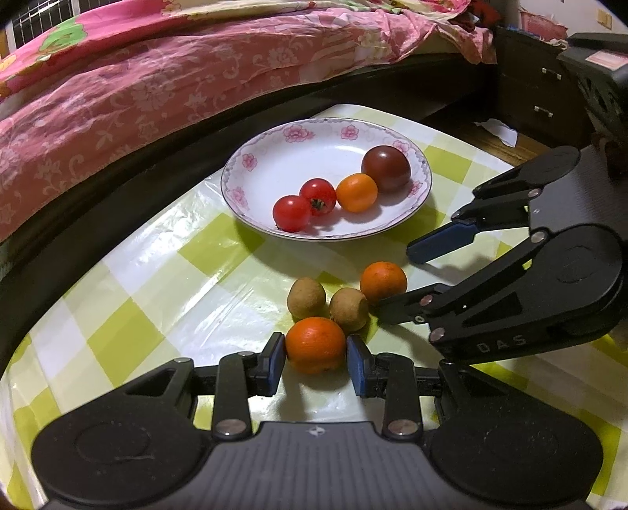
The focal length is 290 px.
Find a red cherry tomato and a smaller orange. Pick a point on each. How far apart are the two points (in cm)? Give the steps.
Red cherry tomato: at (319, 192), depth ≈ 21.7 cm
Smaller orange: at (356, 192), depth ≈ 21.9 cm
Offset across the image ≈ 2.9 cm
Depth offset = 21.9 − 21.7 = 0.2 cm
Distance = √(offset across the image² + depth offset²) = √(2.9² + 0.2²) = 2.9 cm
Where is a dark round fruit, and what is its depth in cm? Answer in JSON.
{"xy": [384, 163], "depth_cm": 22.2}
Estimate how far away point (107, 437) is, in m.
0.046
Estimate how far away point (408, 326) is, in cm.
18.1
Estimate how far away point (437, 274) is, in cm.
20.3
